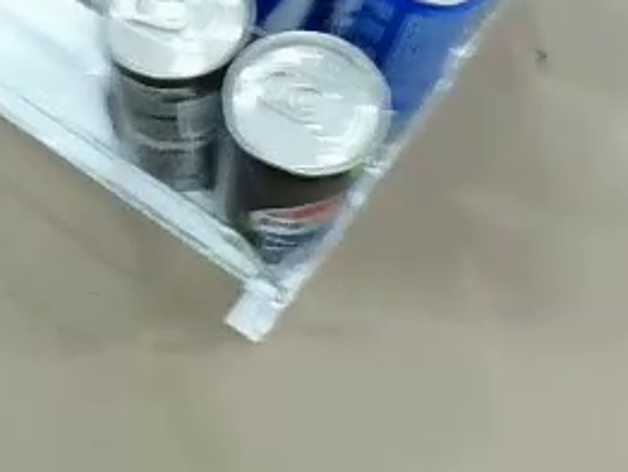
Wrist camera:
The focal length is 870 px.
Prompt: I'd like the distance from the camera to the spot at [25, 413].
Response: 35.8 centimeters or so.

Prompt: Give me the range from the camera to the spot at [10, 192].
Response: Close to 38.4 centimeters.

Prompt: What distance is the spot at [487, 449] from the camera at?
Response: I'd estimate 38.5 centimeters.

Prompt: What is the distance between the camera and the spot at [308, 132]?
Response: 27.7 centimeters from the camera.

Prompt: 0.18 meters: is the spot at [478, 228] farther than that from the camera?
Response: yes

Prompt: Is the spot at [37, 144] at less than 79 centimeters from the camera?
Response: yes

